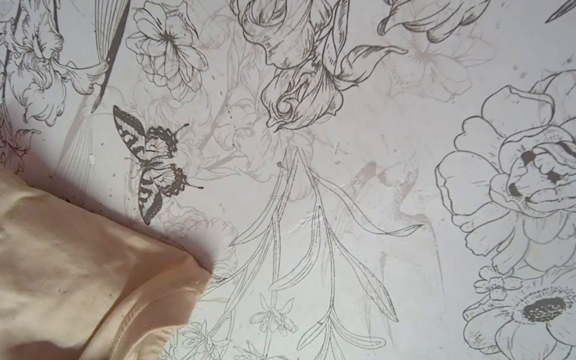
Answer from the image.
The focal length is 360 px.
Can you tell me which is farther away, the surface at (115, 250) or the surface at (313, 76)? The surface at (115, 250), it's more distant.
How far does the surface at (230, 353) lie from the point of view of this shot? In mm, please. Close to 314 millimeters.
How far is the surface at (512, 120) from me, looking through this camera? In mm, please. I'd estimate 206 millimeters.
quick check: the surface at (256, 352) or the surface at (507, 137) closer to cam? the surface at (507, 137)
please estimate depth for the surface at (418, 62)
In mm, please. Somewhere near 211 millimeters.
